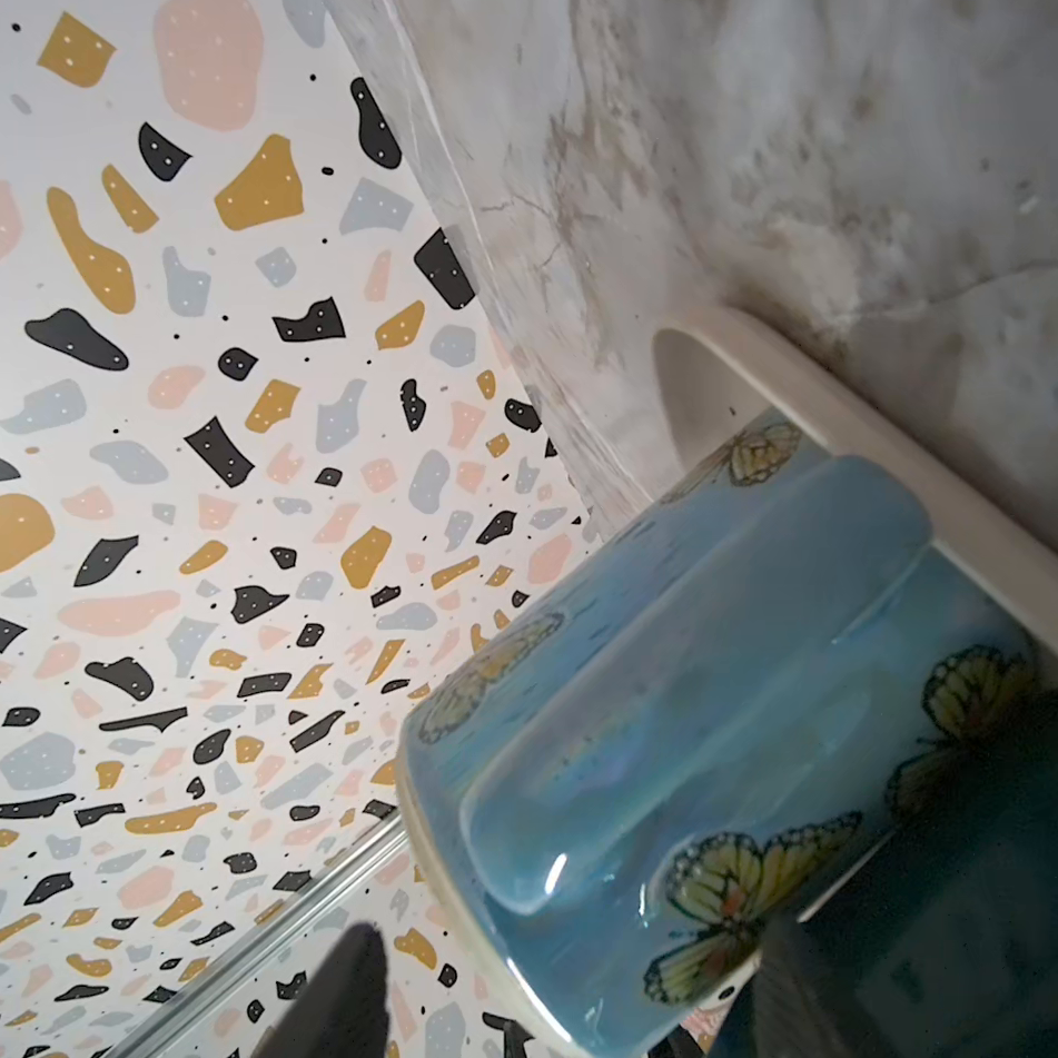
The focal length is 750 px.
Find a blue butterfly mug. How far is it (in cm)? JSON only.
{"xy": [658, 764], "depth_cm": 10.3}
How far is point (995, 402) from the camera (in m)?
0.113
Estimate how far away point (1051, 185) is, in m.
0.083
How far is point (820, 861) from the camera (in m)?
0.139
